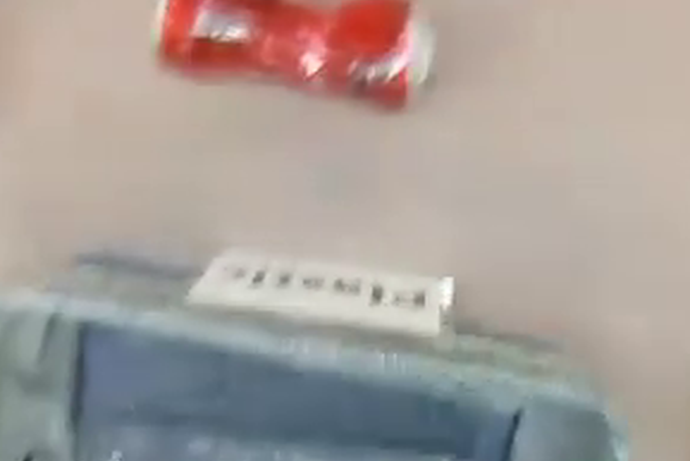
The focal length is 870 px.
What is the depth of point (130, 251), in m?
0.436
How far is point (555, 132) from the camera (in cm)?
40.6
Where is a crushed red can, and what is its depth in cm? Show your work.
Pixel: (220, 27)
Endpoints: (158, 9), (431, 56)
Size in pixels = sqrt((431 - 158)**2 + (56 - 9)**2) = 277 px
Actual size ~ 12.6 cm
Depth = focal length * actual size / size in pixels = 870 * 12.6 / 277 = 39.6 cm
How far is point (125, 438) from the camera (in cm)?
43.7
